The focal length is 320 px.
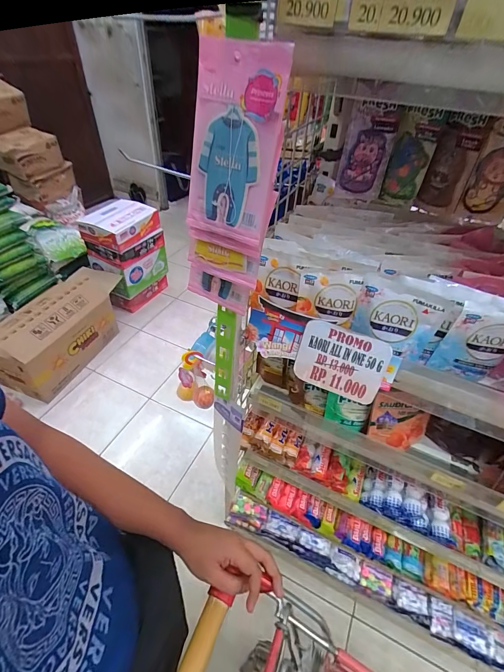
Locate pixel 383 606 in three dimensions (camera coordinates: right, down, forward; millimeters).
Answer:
(438, 901, 1066)

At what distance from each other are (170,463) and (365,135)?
1.61m

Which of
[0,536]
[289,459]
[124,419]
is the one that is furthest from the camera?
[124,419]

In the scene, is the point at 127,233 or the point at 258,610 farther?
the point at 127,233

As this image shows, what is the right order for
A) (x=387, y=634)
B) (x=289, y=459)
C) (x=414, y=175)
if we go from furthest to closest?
(x=387, y=634) → (x=289, y=459) → (x=414, y=175)

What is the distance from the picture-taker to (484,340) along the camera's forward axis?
1.471 ft

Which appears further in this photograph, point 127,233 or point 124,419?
point 127,233

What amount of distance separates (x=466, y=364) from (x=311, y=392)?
0.26 meters

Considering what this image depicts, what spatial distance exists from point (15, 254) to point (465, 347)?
8.620ft

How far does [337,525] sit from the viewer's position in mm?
960

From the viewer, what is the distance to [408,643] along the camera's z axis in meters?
1.13

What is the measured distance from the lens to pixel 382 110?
551 mm

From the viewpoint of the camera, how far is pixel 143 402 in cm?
187.3

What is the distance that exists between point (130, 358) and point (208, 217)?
6.595 ft

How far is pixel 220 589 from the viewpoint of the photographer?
408 millimetres

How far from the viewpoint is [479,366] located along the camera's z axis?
0.48 meters

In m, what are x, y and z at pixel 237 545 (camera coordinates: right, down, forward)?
(-0.020, 0.281, 0.430)

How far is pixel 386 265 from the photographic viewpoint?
0.50m

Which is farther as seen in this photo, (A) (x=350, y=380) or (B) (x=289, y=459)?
(B) (x=289, y=459)

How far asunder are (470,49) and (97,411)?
6.470ft

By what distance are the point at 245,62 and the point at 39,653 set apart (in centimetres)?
51.7

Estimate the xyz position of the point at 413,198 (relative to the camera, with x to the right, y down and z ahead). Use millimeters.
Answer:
(313, -266, 622)

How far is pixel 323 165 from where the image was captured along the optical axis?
68.4cm
